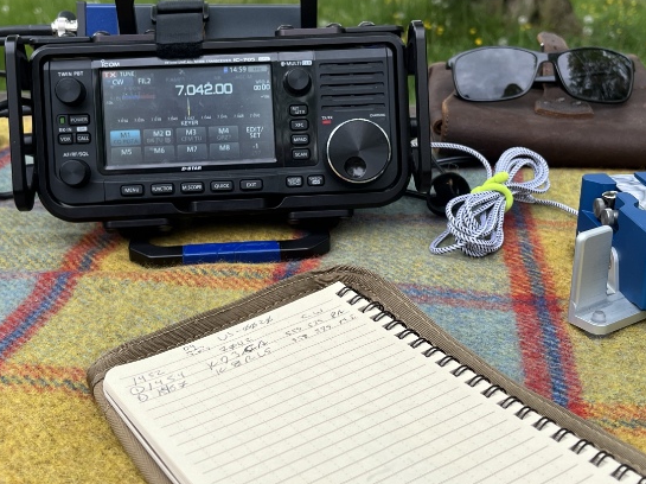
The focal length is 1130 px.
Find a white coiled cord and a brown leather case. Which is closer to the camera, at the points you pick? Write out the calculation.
White coiled cord: at (492, 201), depth ≈ 65.1 cm
Brown leather case: at (575, 122), depth ≈ 74.8 cm
Compare the depths: 65.1 < 74.8
Closer: white coiled cord
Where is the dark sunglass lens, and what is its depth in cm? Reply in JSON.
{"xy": [493, 74], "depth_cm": 78.4}
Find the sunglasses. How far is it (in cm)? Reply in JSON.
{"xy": [525, 71], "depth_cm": 78.2}
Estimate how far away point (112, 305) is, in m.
0.570
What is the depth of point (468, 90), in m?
0.775
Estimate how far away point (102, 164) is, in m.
0.613
